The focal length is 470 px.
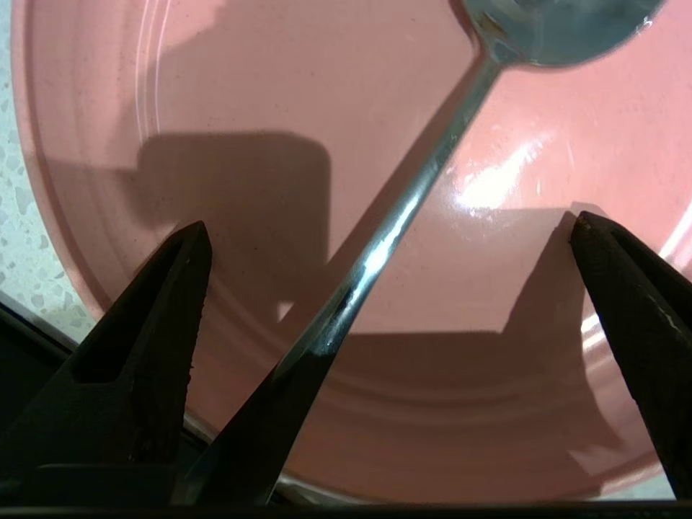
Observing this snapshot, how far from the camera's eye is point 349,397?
0.127 m

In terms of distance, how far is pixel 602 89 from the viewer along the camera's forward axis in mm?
119

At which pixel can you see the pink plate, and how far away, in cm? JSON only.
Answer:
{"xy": [209, 94], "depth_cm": 12.2}

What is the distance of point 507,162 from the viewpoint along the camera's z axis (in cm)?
12.1

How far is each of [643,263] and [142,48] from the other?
134mm

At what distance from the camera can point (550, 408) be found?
0.127 metres

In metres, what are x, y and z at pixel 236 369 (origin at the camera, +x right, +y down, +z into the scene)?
(-0.030, 0.030, 0.128)

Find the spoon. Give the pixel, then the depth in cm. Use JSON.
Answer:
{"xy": [404, 210], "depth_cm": 11.9}

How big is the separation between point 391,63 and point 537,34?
0.116 feet

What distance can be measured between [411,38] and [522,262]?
64mm

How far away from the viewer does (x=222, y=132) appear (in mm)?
123

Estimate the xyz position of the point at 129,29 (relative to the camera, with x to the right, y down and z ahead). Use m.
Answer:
(-0.055, -0.059, 0.119)

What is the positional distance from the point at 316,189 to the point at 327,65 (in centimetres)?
3.1

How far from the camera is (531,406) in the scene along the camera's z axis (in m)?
0.127

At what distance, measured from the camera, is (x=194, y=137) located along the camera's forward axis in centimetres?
12.3

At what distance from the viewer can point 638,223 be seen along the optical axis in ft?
0.403
